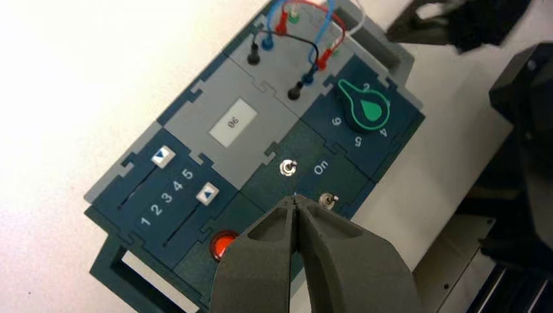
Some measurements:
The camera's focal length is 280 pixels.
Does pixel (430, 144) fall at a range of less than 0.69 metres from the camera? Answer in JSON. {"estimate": true}
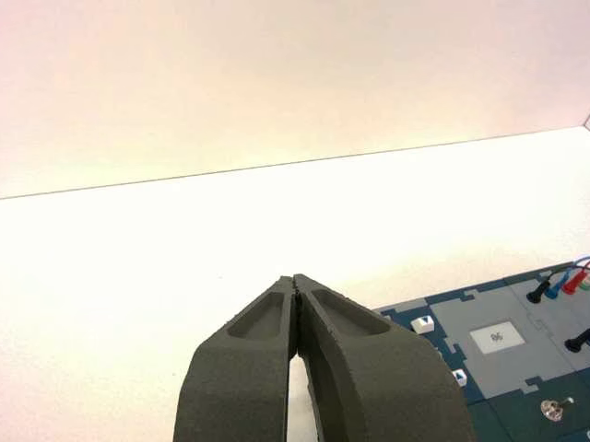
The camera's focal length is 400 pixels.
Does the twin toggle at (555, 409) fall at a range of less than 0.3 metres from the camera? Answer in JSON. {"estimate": false}
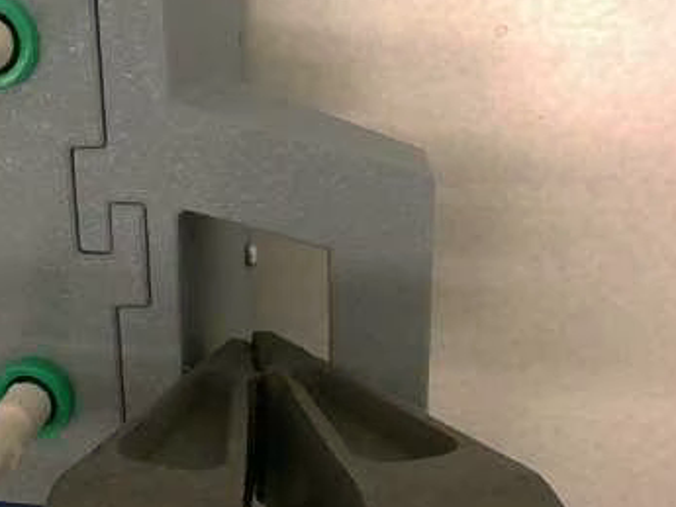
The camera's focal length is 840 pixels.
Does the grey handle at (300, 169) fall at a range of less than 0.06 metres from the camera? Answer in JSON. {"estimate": false}
